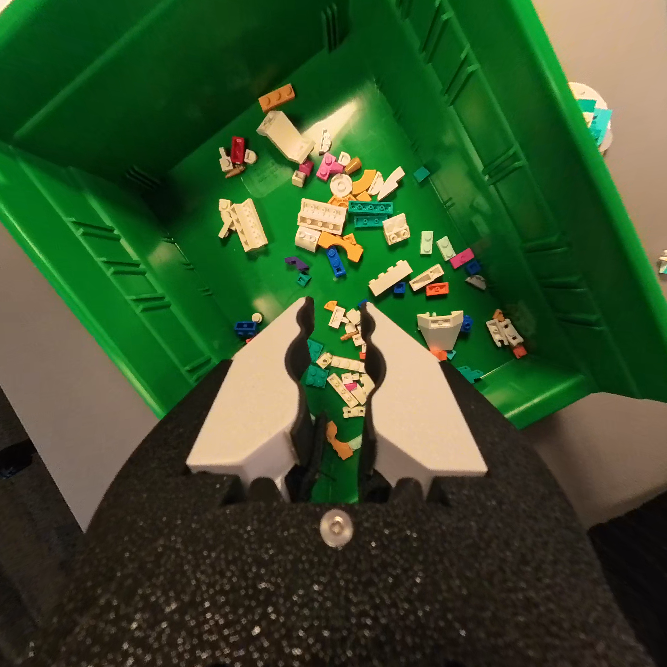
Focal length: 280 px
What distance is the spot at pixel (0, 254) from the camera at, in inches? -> 8.6 in.
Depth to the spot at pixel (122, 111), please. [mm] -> 150 mm.
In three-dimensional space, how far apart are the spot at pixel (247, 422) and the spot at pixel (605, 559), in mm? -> 339 mm.
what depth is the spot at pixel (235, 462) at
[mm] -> 63 mm.
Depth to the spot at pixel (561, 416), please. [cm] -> 23.4 cm.
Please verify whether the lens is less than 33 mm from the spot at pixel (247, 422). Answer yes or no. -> No.
